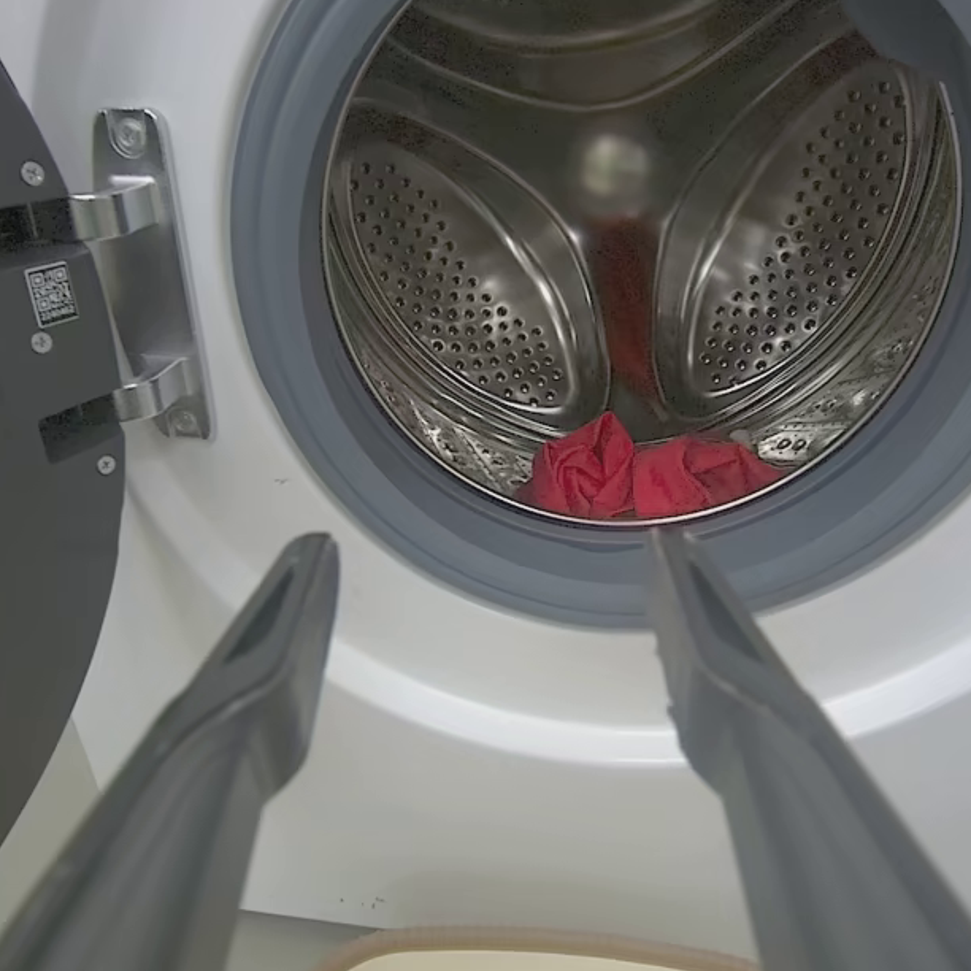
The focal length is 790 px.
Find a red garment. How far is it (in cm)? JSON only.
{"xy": [581, 483], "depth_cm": 53.6}
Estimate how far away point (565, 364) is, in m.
0.750
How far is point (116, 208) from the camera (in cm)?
30.1
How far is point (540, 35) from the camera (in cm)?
59.9
